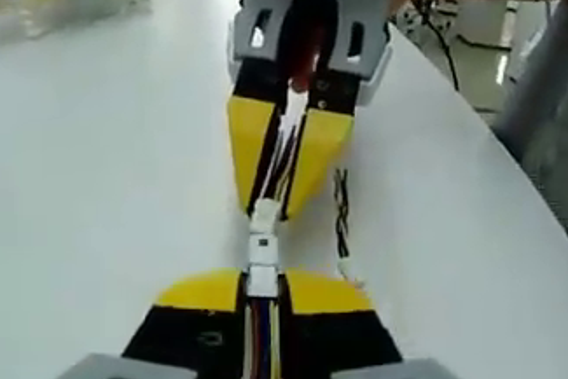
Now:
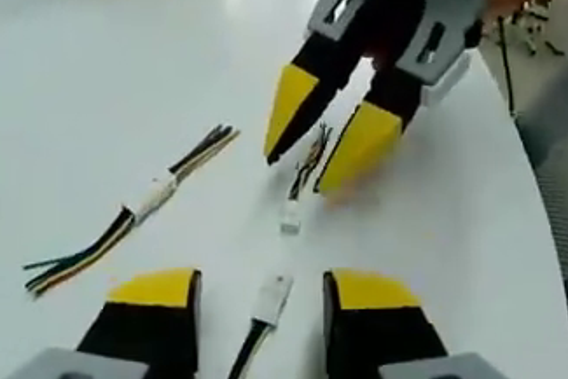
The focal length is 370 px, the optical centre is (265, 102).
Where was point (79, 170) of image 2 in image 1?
[91, 264]
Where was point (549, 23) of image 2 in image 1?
[459, 18]
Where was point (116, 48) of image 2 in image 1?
[72, 107]
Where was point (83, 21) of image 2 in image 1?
[23, 79]
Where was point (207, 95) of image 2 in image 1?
[197, 151]
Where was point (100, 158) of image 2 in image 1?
[110, 244]
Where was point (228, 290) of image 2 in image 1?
hidden
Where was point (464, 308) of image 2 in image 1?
[519, 301]
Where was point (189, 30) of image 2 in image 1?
[145, 79]
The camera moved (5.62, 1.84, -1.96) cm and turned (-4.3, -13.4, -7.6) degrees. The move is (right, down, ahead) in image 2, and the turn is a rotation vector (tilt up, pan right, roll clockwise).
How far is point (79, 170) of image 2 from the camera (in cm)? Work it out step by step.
In image 1: (91, 264)
Lens distortion: too large to triangulate
Depth ≈ 20.4 cm
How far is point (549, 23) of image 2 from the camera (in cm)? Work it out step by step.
In image 1: (459, 18)
Lens distortion: too large to triangulate
Depth ≈ 314.9 cm
